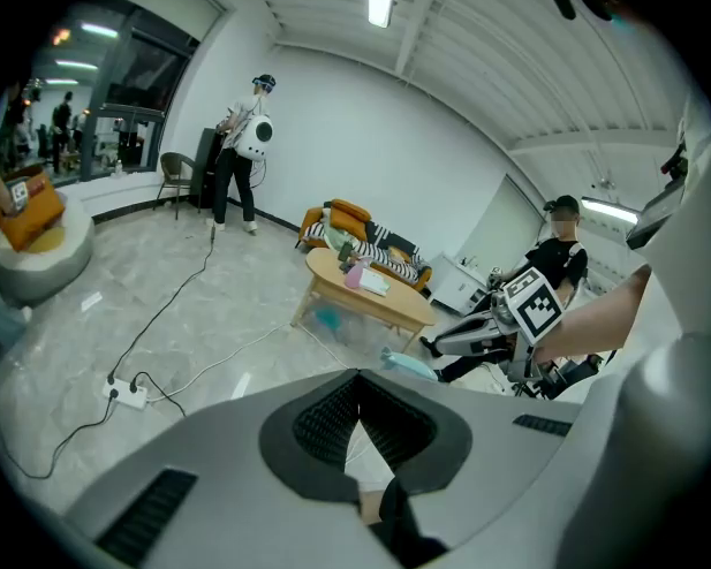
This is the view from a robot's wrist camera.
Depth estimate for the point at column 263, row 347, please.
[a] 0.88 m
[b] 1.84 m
a
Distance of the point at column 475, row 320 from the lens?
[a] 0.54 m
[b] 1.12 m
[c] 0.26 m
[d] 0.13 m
c
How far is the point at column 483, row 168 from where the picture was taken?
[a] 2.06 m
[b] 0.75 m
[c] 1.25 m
a
